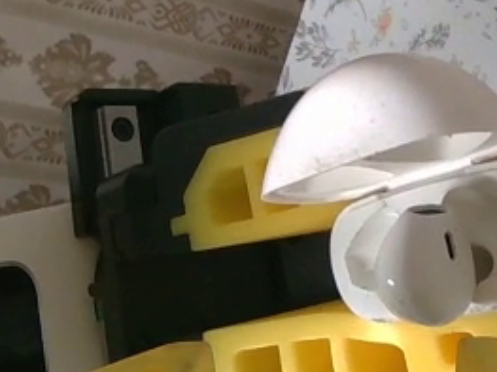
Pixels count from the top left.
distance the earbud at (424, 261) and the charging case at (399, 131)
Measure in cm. 1.8 cm
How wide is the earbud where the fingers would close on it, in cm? 1.3 cm
